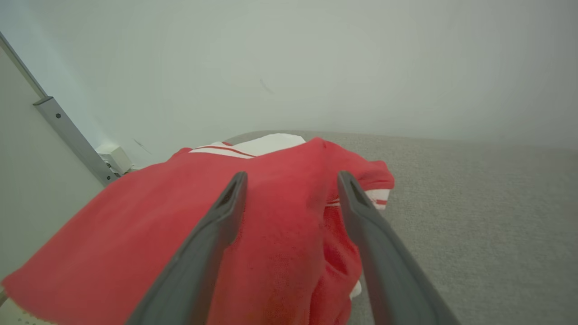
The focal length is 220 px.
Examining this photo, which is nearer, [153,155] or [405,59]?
[405,59]

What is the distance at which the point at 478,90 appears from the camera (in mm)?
349

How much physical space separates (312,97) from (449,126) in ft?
0.851

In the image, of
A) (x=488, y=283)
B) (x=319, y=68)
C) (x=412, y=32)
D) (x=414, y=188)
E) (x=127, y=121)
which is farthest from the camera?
(x=127, y=121)

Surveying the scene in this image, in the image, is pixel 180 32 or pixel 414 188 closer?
pixel 414 188

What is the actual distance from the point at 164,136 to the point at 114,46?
230 mm

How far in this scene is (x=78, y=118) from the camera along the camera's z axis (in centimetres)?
63.5

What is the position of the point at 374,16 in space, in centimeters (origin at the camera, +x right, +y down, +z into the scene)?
(13.0, -24.4, 33.0)

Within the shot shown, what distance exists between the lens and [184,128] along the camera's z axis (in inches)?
21.76

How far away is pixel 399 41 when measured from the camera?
1.115ft

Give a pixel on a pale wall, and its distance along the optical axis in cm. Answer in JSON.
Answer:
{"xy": [316, 68], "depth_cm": 39.5}

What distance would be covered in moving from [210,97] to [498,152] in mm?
519

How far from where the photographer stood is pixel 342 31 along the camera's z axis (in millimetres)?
352

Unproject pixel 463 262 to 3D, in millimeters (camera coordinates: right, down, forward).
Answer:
(131, 68, 160)

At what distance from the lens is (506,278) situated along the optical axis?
147 millimetres

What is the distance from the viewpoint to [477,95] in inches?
13.94

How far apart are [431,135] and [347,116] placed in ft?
0.536

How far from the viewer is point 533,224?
0.584ft
